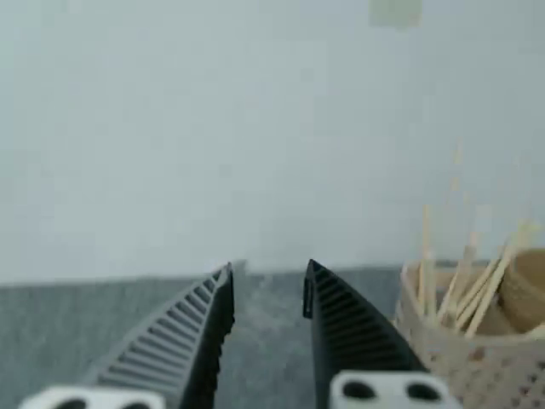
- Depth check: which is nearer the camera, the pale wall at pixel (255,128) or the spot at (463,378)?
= spot at (463,378)
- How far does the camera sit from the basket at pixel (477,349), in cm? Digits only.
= 27.6
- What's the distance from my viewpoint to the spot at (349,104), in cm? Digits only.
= 44.0
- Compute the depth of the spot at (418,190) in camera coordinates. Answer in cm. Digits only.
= 51.7
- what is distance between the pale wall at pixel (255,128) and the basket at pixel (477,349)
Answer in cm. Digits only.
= 30.3
